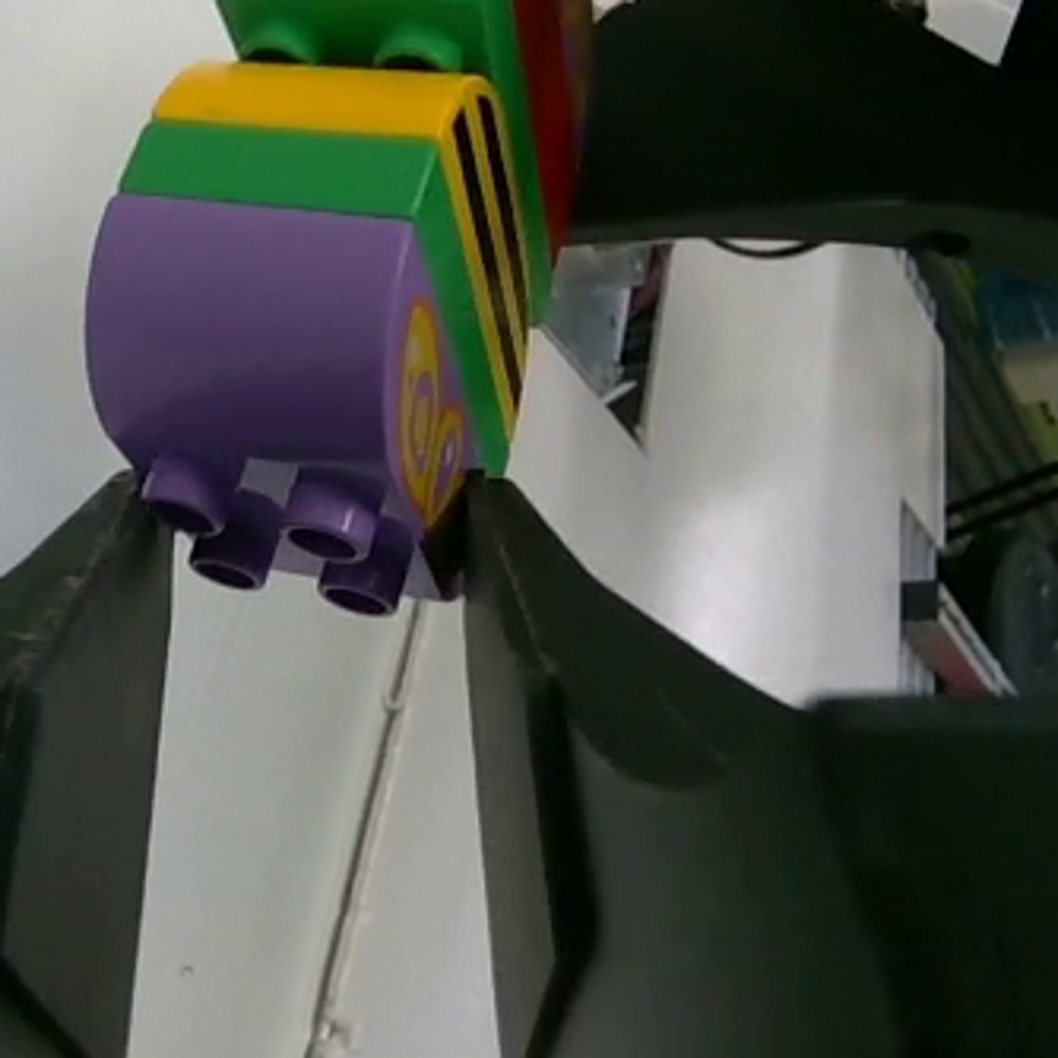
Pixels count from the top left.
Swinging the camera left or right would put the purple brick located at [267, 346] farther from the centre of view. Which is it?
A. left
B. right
B
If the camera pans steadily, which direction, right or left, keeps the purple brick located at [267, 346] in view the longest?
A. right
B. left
B
